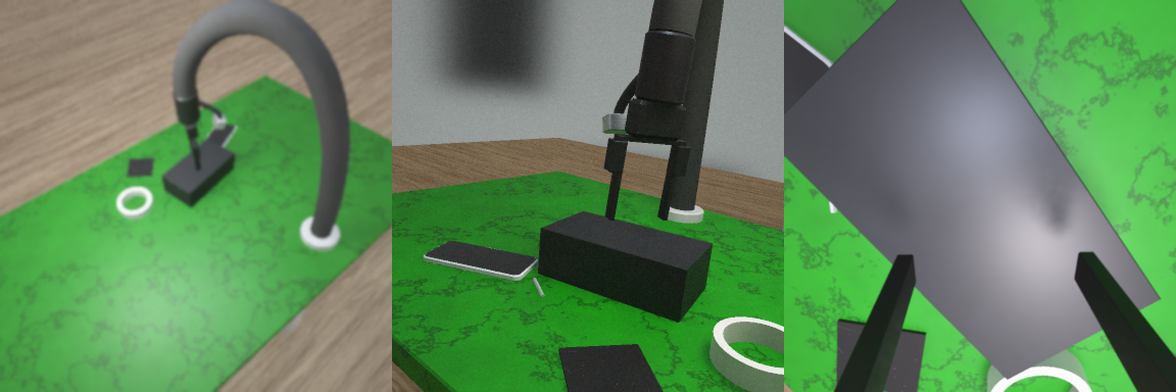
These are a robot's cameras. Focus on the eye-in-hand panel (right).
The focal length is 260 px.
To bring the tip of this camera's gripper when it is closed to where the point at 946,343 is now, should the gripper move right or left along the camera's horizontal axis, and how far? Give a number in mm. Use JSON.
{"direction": "left", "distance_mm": 39}

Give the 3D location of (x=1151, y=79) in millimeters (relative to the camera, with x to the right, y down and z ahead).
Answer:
(111, -76, 170)

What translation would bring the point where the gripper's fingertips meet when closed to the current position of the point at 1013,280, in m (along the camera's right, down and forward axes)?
(0.012, 0.016, 0.032)

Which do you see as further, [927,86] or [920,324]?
[920,324]

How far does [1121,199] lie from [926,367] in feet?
0.77

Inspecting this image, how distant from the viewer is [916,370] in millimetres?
250

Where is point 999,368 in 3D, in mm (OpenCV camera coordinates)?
(13, 109, 165)

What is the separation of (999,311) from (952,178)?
8.3 cm

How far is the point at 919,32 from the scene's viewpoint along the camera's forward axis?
10.7 cm

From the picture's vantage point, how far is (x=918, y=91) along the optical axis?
11.4 centimetres

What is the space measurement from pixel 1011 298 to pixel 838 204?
105 mm

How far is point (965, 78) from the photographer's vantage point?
112mm

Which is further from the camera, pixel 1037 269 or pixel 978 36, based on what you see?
pixel 1037 269

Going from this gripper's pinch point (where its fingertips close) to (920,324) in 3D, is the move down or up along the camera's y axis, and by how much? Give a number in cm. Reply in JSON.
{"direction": "down", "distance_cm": 8.6}

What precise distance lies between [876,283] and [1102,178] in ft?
0.66

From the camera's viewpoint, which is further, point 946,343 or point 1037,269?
point 946,343

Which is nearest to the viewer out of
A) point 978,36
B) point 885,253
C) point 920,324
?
point 978,36

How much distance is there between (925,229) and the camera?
0.443 feet

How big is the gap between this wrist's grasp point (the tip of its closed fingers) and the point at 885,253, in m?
0.06

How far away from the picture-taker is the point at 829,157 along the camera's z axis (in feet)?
0.41

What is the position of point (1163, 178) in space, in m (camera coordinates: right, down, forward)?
(0.134, -0.013, 0.190)

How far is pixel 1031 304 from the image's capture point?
0.15 meters

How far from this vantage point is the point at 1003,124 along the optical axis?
0.12 m

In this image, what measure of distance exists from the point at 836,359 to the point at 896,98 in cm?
25.8

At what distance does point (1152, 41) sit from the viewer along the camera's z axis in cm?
16.3

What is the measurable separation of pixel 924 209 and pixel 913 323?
15.5 cm

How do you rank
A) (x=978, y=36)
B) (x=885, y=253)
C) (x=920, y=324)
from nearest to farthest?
(x=978, y=36)
(x=885, y=253)
(x=920, y=324)
